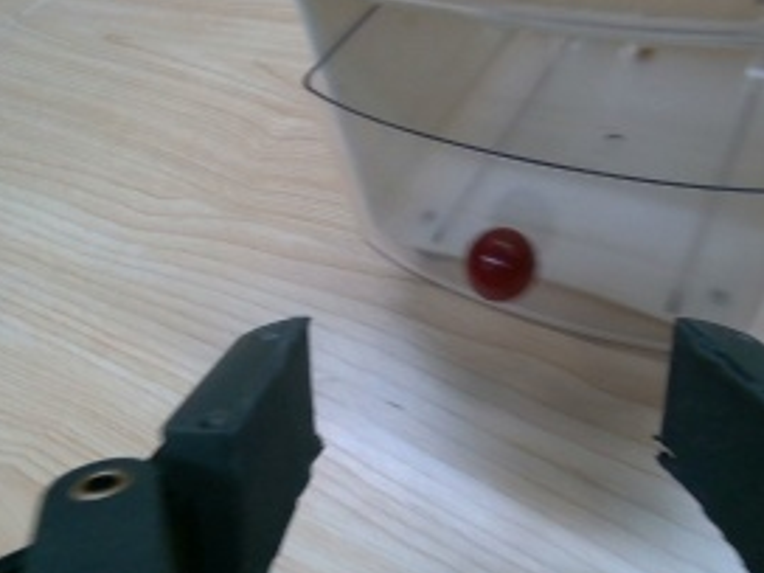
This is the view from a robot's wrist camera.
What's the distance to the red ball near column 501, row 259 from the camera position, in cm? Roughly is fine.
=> 18
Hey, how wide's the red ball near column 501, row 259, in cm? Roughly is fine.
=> 2
